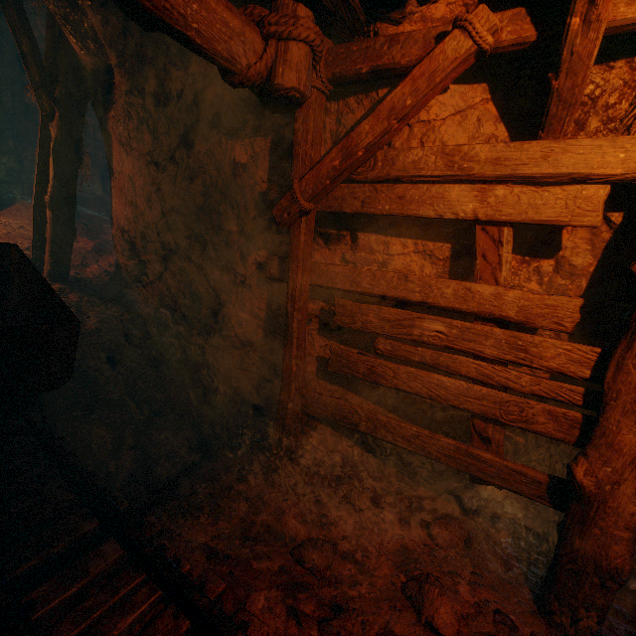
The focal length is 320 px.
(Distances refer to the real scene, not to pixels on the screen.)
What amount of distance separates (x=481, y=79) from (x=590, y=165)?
109 cm

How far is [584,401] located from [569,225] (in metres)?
1.22

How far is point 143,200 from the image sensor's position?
450cm

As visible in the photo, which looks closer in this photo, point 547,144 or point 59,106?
point 547,144

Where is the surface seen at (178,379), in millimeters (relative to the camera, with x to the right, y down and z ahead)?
(-1840, 806, 4191)

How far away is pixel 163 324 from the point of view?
509 cm

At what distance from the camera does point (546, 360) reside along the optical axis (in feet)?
7.48

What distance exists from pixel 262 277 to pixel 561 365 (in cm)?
284

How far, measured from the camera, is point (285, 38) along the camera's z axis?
223cm

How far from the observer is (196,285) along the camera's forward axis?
4.51 metres

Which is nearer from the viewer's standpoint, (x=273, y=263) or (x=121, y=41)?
(x=273, y=263)

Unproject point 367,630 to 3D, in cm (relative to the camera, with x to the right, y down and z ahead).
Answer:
(34, 213, 217)

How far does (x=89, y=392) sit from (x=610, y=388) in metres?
5.15

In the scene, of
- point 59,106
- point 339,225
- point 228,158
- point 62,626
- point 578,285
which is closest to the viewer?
point 62,626

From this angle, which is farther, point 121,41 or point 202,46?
point 121,41

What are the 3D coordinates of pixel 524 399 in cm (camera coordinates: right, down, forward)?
(155, 62, 239)

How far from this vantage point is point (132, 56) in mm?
3781

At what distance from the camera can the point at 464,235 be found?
2.76 metres

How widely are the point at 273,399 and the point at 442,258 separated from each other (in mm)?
2480

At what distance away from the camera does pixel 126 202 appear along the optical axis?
4621 millimetres

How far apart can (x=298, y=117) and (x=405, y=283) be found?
1676 millimetres

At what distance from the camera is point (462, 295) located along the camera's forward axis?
247 cm

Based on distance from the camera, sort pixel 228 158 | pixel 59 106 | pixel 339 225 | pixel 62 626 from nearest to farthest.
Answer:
pixel 62 626 < pixel 339 225 < pixel 228 158 < pixel 59 106
